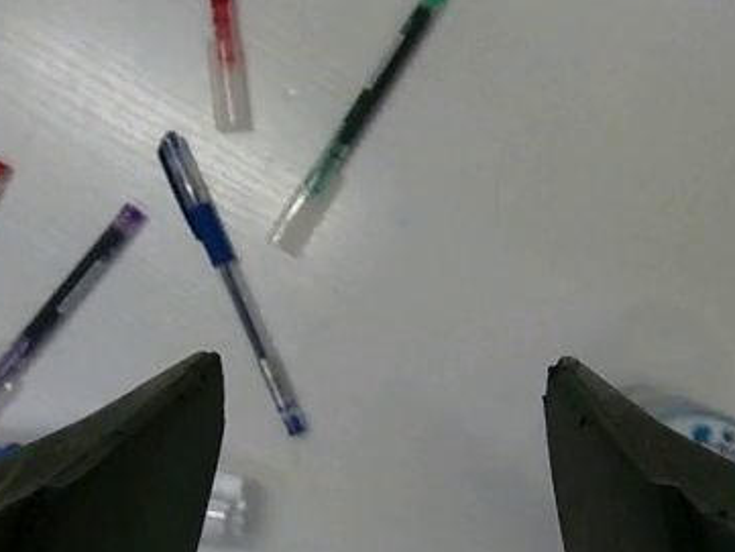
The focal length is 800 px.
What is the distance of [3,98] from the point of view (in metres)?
0.381

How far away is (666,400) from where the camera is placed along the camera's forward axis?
1.174 ft

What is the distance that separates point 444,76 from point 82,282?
192 mm

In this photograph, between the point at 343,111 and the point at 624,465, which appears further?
the point at 343,111

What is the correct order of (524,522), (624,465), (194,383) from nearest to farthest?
(624,465), (194,383), (524,522)

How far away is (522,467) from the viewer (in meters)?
0.364

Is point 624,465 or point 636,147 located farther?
point 636,147

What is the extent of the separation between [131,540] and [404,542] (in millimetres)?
280

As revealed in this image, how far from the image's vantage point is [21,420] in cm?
37.8

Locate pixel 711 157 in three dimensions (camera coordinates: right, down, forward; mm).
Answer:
(160, -55, 361)

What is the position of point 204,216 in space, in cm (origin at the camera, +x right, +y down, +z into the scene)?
(-7.4, -2.7, 36.8)

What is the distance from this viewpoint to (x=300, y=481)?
0.370 m

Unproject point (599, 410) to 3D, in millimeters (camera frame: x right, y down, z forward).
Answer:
(33, 19, 111)

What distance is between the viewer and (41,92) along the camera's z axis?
380mm

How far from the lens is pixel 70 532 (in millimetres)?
88

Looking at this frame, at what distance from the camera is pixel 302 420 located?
1.210ft

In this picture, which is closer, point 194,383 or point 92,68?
point 194,383

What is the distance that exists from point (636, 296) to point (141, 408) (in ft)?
0.958

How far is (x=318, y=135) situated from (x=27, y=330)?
0.527 feet

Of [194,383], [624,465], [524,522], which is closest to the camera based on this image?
[624,465]

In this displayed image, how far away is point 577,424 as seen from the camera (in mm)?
120

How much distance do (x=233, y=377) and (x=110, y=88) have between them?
0.146 m
